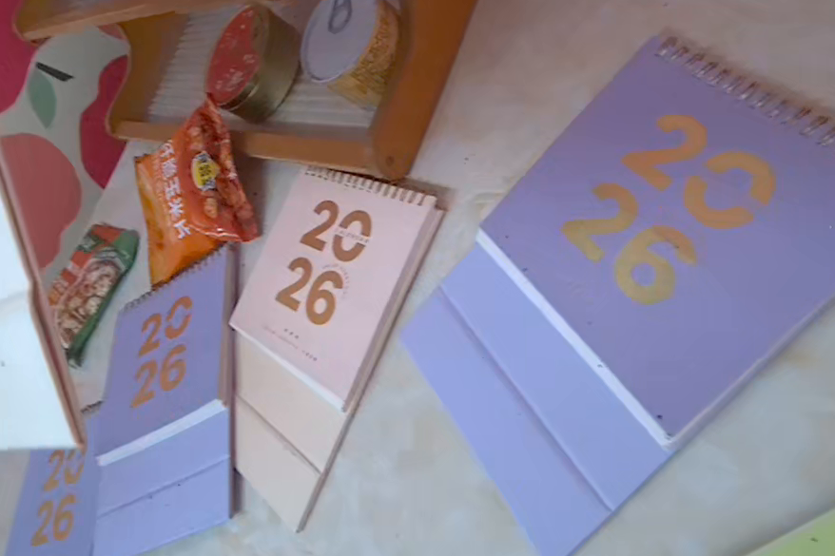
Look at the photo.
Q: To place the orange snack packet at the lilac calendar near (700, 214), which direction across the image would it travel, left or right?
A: right
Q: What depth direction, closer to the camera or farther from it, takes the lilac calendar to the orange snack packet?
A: farther
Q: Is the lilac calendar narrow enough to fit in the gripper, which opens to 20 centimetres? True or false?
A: true
